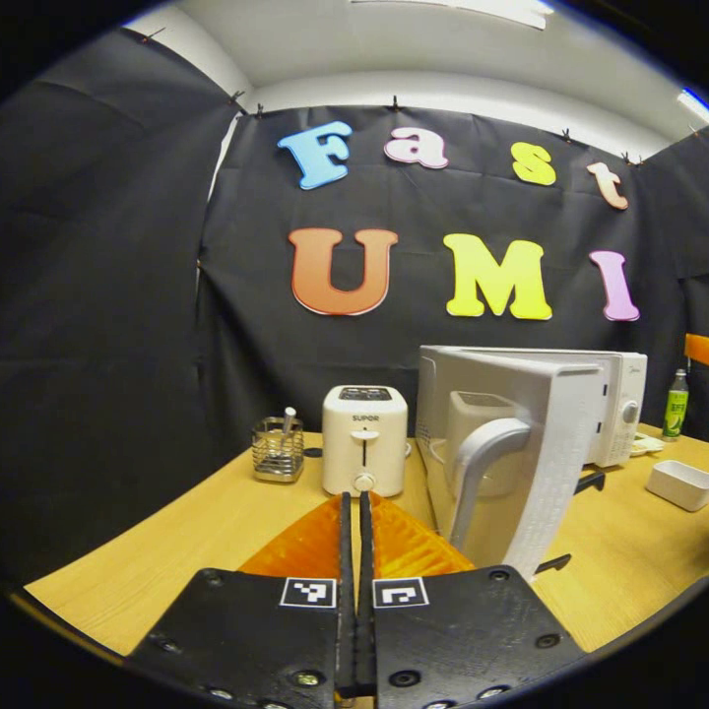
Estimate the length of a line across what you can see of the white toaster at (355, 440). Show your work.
Real size ≈ 11.3 cm
Opposite edges: (323, 440), (406, 440)
Size in the image = 406 − 323 = 83 px
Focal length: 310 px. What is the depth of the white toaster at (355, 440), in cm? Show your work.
Distance from the camera = focal length × real size ÷ size in the image = 310 × 11.3 ÷ 83 = 42.2 cm
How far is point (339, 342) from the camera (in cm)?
85.2
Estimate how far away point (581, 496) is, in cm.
35.3
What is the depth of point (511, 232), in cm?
83.0
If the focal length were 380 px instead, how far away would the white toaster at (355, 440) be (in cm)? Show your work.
Distance from the camera = focal length × real size ÷ size in the image = 380 × 11.3 ÷ 83 = 51.7 cm
